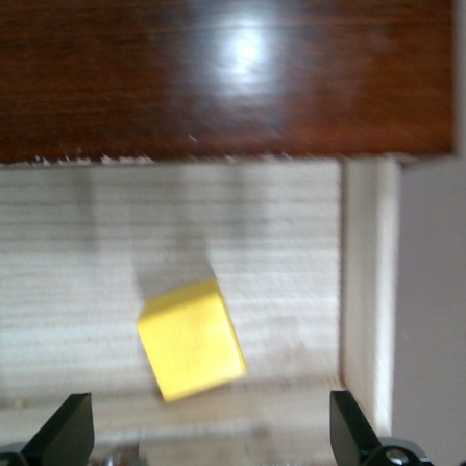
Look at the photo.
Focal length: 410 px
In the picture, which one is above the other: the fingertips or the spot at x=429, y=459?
the fingertips

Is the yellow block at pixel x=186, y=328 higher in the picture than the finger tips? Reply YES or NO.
YES

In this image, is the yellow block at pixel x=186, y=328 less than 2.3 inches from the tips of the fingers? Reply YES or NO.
NO

